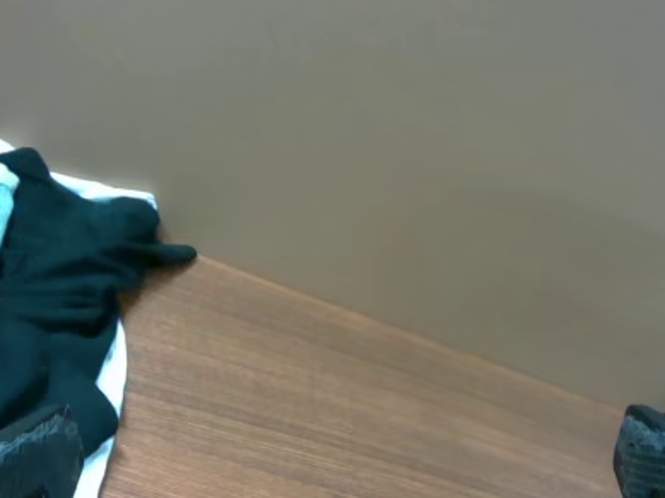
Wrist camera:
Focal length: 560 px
- I need the distance between the fingertips and the dark cloth at pixel column 81, row 250. Report lengths in centimeters. Roughly is fine.
- Approximately 44 cm.
